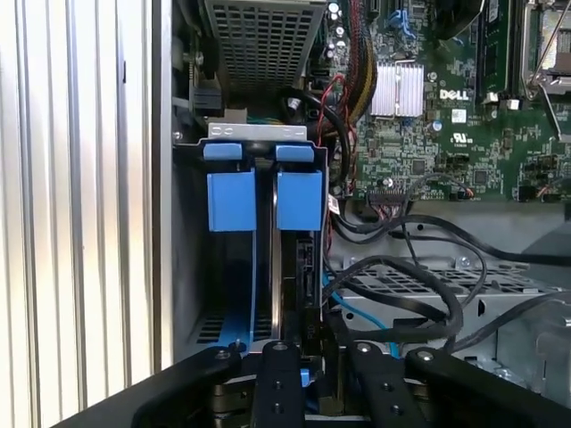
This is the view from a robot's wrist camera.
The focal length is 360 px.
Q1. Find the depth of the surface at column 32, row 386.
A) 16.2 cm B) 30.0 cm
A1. B

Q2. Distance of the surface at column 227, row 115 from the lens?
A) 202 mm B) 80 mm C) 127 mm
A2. A

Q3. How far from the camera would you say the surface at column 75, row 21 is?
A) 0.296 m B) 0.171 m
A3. A

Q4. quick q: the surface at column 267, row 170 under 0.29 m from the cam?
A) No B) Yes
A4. B

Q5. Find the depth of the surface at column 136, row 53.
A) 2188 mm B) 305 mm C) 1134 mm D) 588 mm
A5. B

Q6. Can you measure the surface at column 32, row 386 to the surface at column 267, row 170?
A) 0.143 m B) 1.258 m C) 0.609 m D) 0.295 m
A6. D

